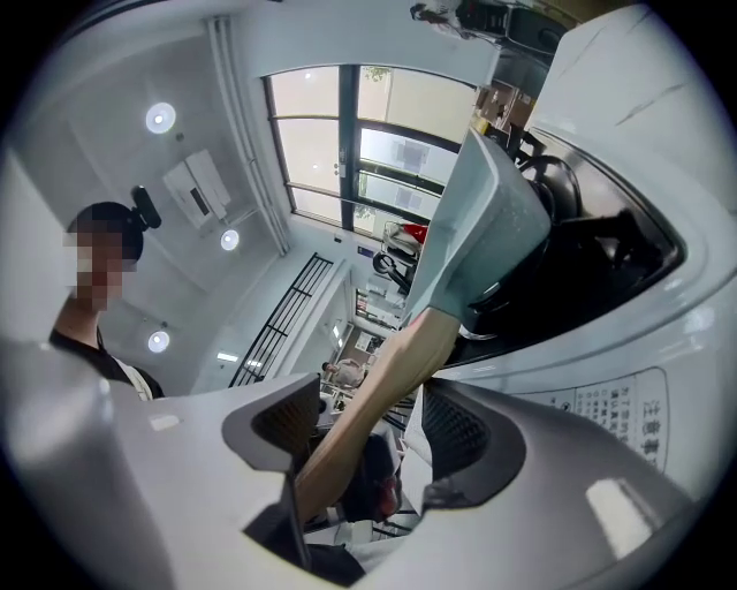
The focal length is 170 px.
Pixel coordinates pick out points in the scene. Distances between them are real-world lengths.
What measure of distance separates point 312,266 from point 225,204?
9.351ft

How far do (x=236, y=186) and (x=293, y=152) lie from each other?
1.610 metres

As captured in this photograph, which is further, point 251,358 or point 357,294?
point 357,294

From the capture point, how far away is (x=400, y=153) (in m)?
2.412

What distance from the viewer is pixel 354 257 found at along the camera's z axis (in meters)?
4.714

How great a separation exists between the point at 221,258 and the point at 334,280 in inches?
123.29

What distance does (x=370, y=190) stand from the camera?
3221 millimetres

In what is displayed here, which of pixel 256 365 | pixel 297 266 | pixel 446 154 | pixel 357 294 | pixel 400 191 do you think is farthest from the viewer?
pixel 357 294

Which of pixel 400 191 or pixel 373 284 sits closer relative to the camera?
pixel 400 191

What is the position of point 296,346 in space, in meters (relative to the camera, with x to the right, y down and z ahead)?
(-1.849, 1.358, 4.065)

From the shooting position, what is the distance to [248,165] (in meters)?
2.708

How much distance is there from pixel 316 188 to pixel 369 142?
169.7 cm

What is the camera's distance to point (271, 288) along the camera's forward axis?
4.609m

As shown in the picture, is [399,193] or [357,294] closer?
[399,193]

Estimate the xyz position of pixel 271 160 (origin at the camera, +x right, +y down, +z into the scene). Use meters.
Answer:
(-2.199, -2.920, 3.007)

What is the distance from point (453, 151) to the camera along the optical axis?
2049 mm

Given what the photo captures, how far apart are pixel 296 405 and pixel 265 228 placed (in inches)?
222.39

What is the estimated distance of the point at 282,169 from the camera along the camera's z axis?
3.346m

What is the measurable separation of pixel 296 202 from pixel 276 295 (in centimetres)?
261.1

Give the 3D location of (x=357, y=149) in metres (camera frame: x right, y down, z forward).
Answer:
(-0.224, -2.526, 2.561)

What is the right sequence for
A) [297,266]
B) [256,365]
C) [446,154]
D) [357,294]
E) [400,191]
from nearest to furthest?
[446,154] < [400,191] < [256,365] < [297,266] < [357,294]

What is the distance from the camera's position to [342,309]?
6.083 meters

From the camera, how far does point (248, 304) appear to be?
4347 mm
